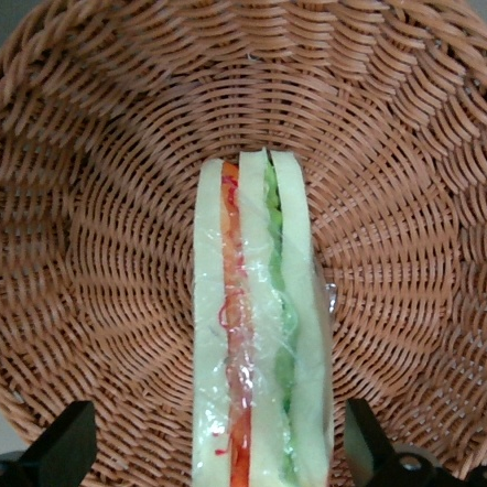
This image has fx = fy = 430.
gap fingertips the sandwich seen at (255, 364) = 1.0 inches.
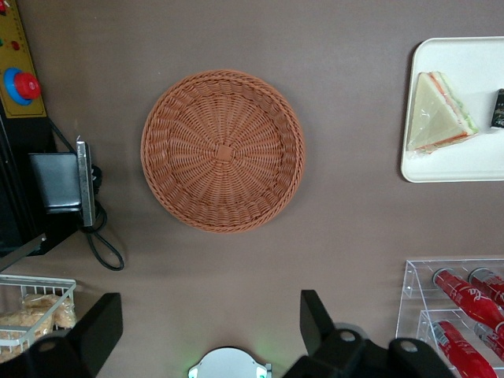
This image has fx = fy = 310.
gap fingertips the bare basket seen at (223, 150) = 17.4 inches.
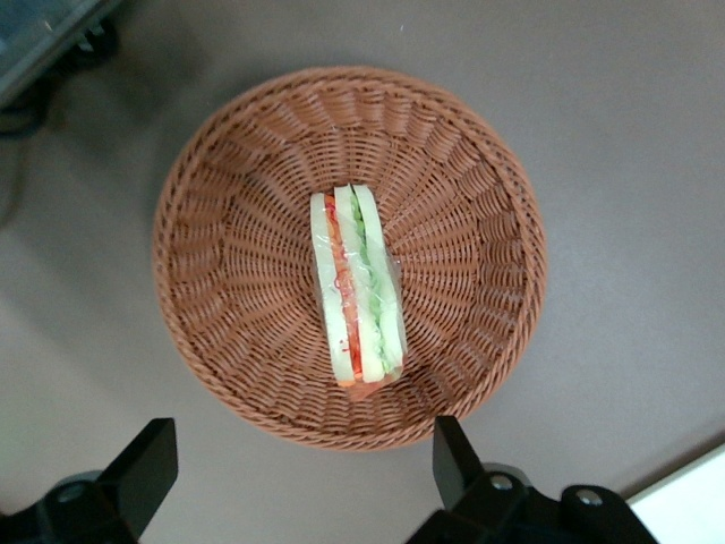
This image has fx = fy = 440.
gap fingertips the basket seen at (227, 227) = 9.7 inches.
